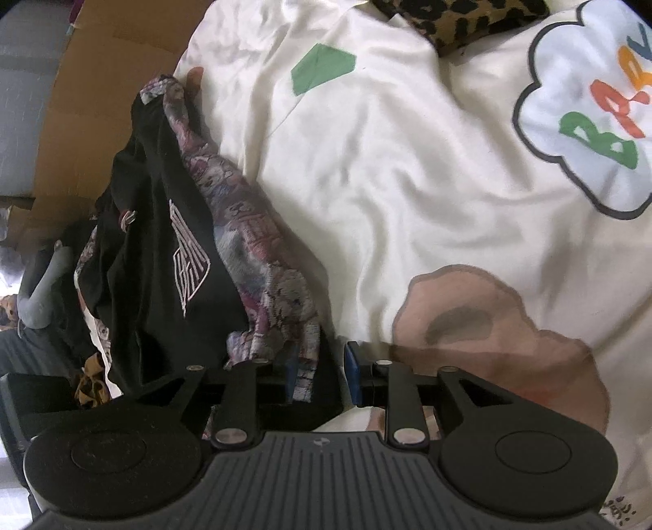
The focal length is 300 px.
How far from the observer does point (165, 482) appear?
0.039m

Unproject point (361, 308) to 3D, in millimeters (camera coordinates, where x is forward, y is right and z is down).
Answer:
(172, 22, 19)

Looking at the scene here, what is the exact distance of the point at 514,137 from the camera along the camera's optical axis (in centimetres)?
11.9

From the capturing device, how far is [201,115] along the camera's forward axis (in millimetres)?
289

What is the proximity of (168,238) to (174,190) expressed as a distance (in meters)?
0.064

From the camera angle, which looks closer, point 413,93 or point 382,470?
point 382,470

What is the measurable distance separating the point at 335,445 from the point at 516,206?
4.86 inches

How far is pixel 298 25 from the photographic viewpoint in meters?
0.193

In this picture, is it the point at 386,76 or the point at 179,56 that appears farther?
the point at 179,56

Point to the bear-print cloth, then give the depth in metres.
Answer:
(253, 253), 0.187 metres

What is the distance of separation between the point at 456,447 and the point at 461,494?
0.043 ft

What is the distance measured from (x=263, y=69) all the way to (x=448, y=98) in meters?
0.166

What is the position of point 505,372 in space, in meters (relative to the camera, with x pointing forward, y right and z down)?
(0.125, 0.091, 0.048)

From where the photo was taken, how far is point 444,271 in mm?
137

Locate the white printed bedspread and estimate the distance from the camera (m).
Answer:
[408,196], 0.152 m

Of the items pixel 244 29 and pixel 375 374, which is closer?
pixel 375 374

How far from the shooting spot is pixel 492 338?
12.7 centimetres

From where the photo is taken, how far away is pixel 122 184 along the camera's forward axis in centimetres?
35.6

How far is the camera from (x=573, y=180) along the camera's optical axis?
0.097 m
